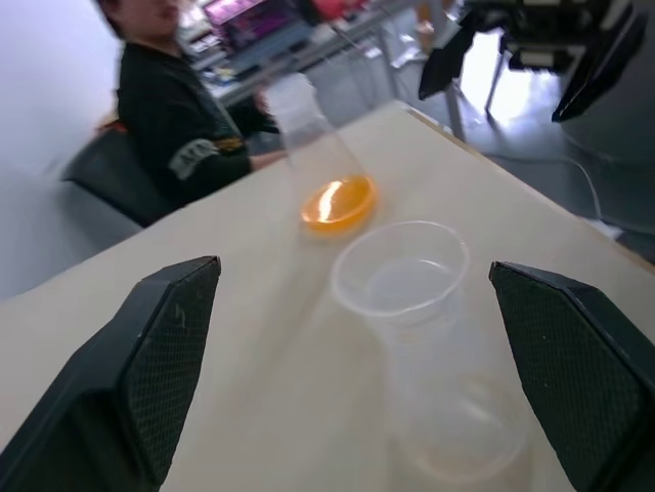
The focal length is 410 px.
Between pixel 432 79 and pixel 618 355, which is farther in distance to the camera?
pixel 432 79

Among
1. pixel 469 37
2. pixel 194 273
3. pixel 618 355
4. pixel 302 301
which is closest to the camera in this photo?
pixel 618 355

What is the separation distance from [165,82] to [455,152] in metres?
0.72

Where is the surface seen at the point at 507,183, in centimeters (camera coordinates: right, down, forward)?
(18.0, -6.3, 40.6)

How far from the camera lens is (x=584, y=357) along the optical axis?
67 mm

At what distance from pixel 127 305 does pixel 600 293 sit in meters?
0.09

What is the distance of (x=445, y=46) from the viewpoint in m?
0.27

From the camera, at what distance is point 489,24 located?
25.4 cm

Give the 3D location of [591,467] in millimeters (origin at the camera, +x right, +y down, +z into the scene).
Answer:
(43, 37, 66)

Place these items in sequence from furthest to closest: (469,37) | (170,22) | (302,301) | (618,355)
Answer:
(170,22) > (302,301) > (469,37) > (618,355)

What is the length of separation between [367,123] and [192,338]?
0.60 m

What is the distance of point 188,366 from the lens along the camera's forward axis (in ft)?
0.26

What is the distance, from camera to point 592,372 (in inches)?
2.57

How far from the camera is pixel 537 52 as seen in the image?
0.795 ft

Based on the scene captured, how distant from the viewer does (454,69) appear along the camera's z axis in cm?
28.0

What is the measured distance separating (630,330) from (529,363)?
0.03m

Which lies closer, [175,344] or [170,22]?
[175,344]

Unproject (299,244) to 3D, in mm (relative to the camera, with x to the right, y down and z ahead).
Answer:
(-34, -3, 482)

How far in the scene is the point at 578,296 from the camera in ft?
0.24

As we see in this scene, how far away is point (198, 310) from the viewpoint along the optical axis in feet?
0.27

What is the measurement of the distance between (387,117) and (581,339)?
0.59 m

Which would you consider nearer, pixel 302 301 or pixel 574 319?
pixel 574 319
